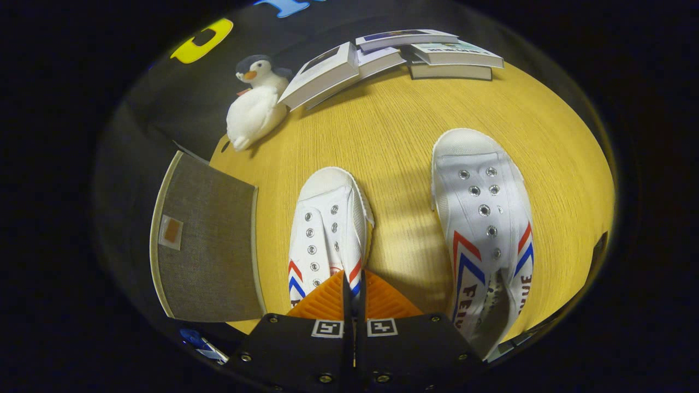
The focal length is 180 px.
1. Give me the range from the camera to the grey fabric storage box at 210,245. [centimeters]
18.0 centimeters.
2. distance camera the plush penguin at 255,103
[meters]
0.289 meters.
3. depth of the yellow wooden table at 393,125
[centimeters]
22.7 centimeters.
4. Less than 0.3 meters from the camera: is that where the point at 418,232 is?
Yes.
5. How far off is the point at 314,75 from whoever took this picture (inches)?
9.3 inches.
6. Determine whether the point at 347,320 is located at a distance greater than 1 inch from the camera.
Yes.
